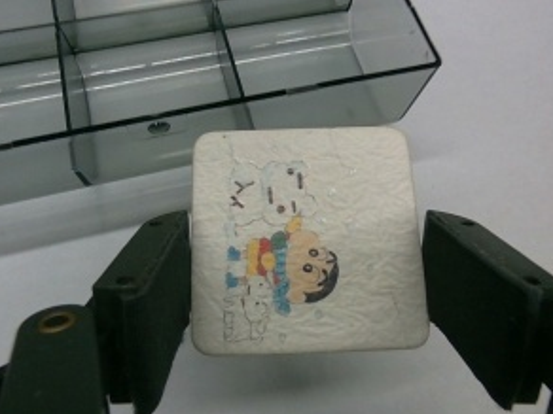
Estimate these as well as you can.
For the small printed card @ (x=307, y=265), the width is 5.1cm.
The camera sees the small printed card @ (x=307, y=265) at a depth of 9.1cm.
